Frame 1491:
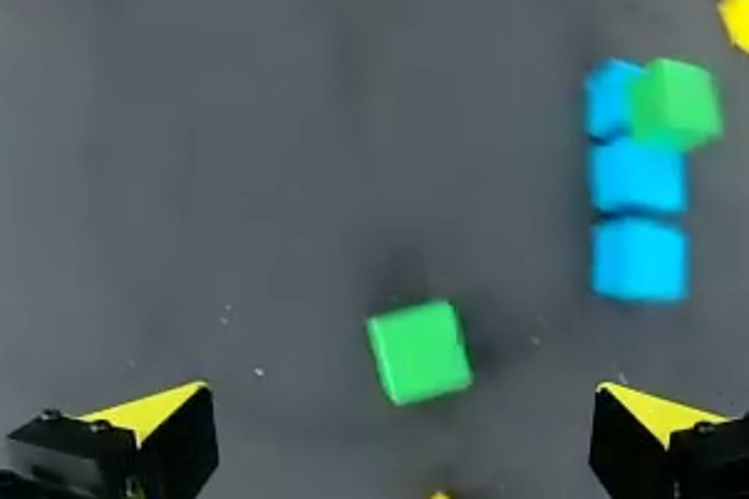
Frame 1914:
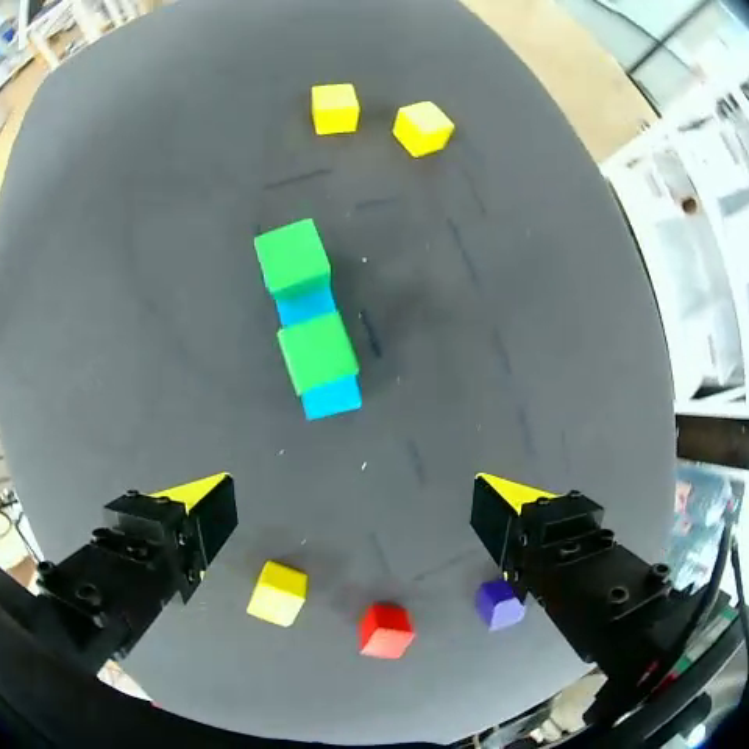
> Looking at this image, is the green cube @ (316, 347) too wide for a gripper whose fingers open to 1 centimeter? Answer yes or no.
Yes.
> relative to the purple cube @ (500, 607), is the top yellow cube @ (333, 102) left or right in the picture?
Left.
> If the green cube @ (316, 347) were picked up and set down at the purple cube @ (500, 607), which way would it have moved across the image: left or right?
Right.
